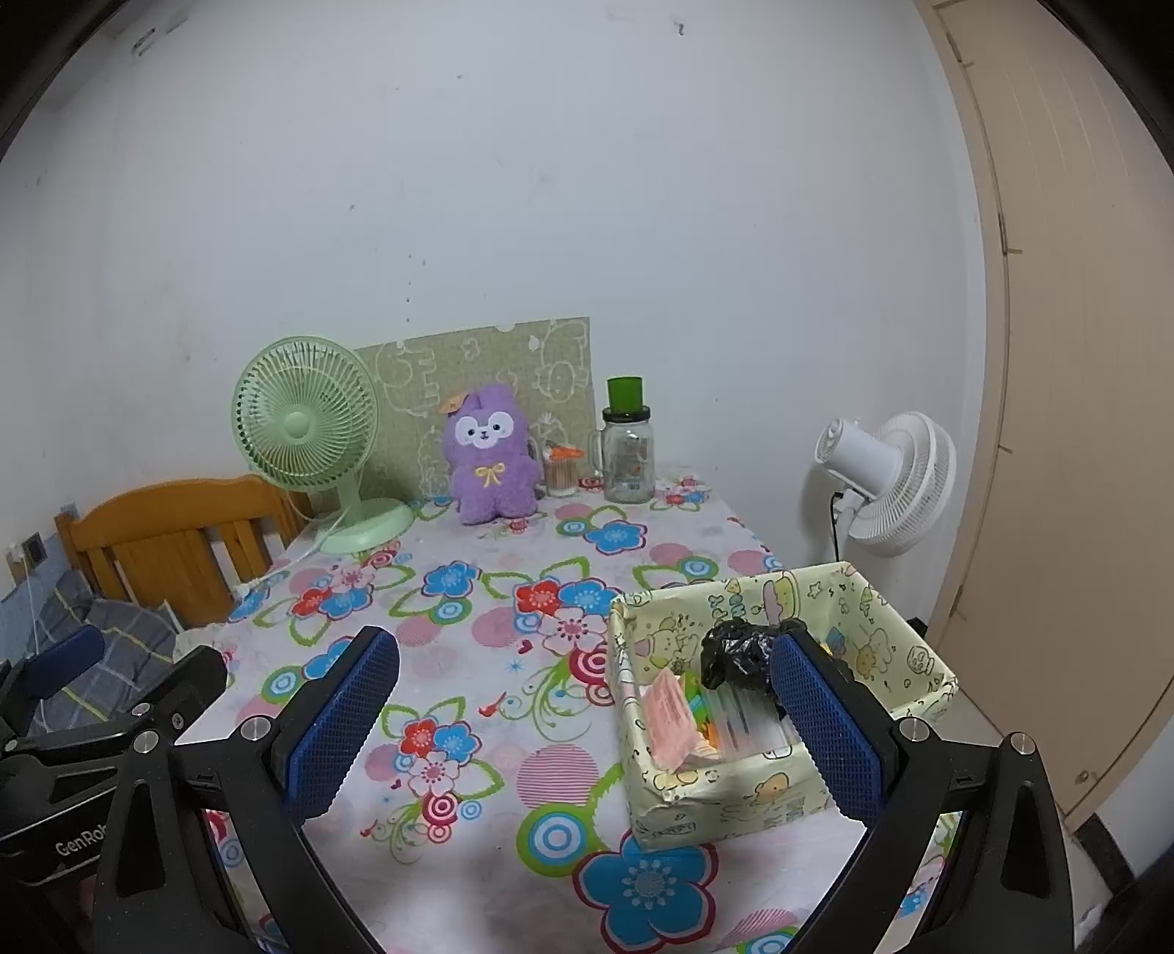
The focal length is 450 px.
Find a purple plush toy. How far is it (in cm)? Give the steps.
Position in the image: (489, 457)
Opposite edges: (449, 462), (526, 447)
Size in pixels = sqrt((526 - 449)^2 + (462 - 447)^2) = 78 px
Actual size: about 12.4 cm
Depth = focal length * actual size / size in pixels = 450 * 12.4 / 78 = 71.5 cm
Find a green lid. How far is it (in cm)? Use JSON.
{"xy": [625, 394], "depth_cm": 64.5}
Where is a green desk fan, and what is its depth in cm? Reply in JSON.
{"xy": [311, 434], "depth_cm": 50.5}
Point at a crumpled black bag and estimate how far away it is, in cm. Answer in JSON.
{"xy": [734, 652], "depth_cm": 26.4}
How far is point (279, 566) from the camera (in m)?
0.586
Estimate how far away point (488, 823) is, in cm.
24.3
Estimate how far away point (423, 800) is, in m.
0.259
